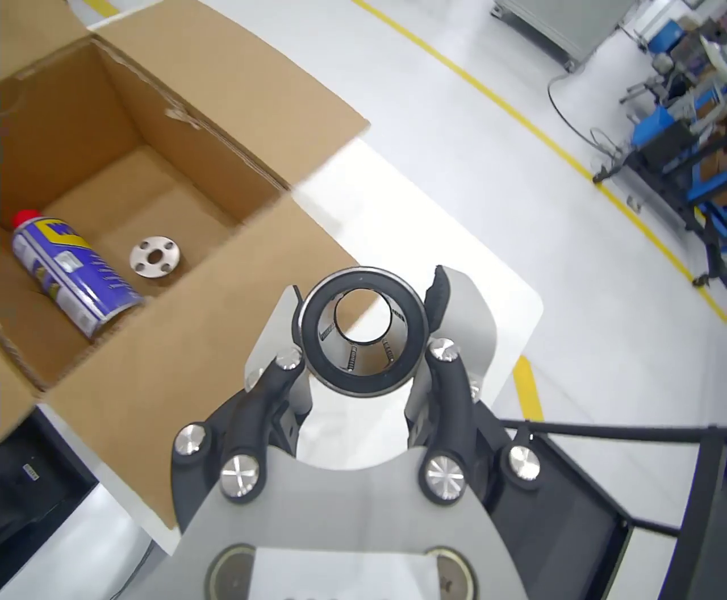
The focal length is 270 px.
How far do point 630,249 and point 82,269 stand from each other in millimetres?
2414

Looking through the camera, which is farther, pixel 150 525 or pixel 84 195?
pixel 84 195

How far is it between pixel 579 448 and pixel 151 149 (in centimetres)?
167.2

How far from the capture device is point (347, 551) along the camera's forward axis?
4.7cm

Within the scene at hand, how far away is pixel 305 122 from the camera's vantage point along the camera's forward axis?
10.21 inches

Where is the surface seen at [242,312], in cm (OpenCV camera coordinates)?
(-8.8, 1.6, 20.4)

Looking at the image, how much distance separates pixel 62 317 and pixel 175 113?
238 millimetres

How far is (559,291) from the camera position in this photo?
134.0 cm

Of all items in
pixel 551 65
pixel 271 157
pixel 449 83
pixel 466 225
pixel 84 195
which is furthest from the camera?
pixel 551 65

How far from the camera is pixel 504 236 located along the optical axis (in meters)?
1.379

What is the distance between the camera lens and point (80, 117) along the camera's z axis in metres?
0.301

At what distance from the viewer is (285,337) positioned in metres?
0.100

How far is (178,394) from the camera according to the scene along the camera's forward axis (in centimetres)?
18.1

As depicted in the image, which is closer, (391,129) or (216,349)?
(216,349)

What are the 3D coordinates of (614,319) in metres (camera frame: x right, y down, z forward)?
(1.373, 0.150, 1.364)

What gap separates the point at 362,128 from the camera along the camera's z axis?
272mm

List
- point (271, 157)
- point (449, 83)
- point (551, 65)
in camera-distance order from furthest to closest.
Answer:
point (551, 65), point (449, 83), point (271, 157)

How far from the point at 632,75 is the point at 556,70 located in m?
1.497

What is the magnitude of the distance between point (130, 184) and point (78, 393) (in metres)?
0.331

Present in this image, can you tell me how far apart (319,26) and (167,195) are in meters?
2.076

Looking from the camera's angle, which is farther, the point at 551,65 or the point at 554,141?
the point at 551,65

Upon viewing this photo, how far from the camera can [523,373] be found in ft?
3.784

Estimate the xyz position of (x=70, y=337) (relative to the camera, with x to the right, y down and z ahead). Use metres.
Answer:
(-0.277, 0.044, 0.241)
